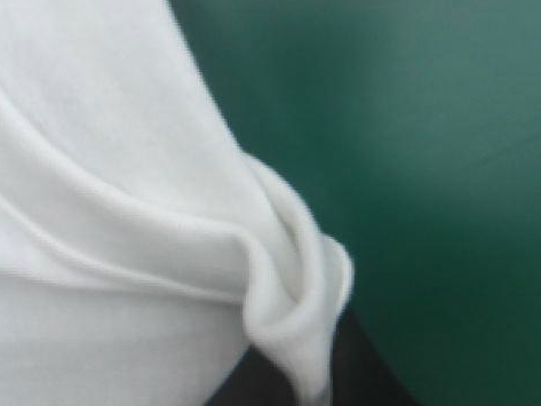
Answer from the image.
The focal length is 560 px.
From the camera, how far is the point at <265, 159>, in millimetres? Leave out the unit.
121

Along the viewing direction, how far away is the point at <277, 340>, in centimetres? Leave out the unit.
10.1

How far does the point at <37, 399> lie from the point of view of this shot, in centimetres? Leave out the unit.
14.2

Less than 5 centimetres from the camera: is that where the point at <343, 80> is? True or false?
False

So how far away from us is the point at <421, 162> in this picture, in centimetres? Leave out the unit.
11.8

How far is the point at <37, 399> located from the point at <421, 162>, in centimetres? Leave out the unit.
10.7

